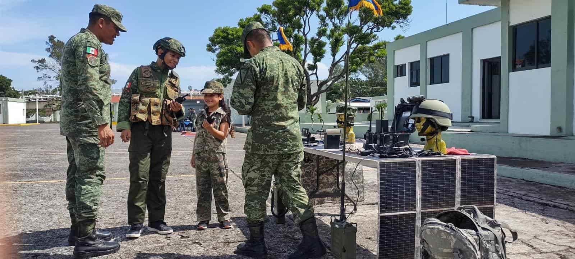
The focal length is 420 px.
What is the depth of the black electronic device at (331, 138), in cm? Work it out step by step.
Opposite edges: (332, 128), (332, 149)
Real size ≈ 19.4 cm
Apparent size = 149 - 128 = 21 px
Distance = focal length × real size / apparent size = 420 × 19.4 / 21 = 388.0 cm
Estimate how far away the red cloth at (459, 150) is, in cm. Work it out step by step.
Opposite edges: (446, 153), (469, 153)
Real size ≈ 18.9 cm
Apparent size = 469 - 446 = 23 px
Distance = focal length × real size / apparent size = 420 × 18.9 / 23 = 345.1 cm
